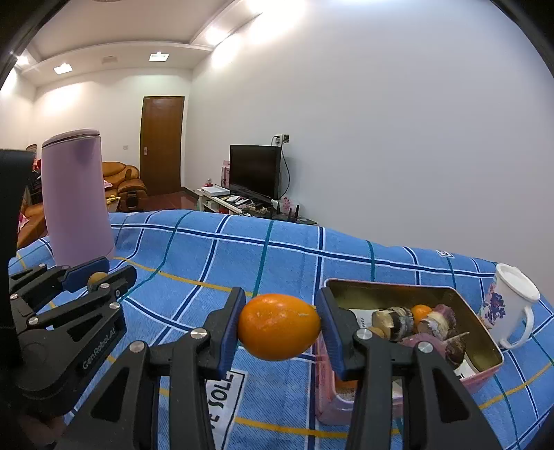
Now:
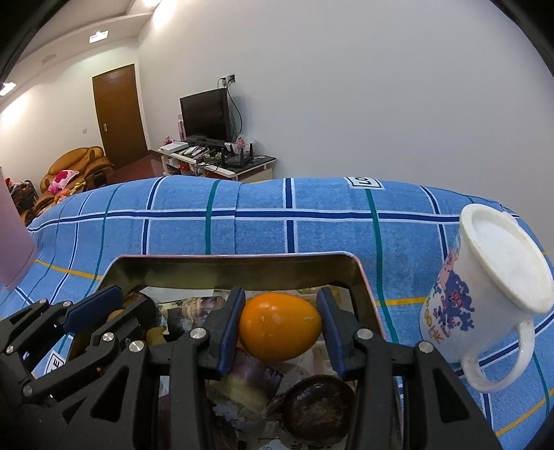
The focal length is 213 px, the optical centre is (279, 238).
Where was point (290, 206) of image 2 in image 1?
[416, 263]
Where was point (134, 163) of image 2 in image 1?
[167, 195]
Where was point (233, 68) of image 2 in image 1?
[287, 129]
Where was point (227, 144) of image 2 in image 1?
[274, 201]
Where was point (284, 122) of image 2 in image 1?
[331, 191]
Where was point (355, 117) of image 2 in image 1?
[396, 195]
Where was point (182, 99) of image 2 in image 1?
[232, 147]
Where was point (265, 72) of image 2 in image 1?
[319, 140]
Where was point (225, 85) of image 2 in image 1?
[278, 144]
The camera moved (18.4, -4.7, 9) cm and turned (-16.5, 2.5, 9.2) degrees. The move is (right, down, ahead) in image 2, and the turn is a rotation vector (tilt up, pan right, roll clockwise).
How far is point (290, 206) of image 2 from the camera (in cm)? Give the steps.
Same point in image 1: (416, 263)
Lens distortion: too large to triangulate
Depth by eye ≈ 18.7 cm
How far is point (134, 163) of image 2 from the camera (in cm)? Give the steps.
Same point in image 1: (167, 195)
Lens distortion: too large to triangulate
Depth by eye ≈ 331.6 cm
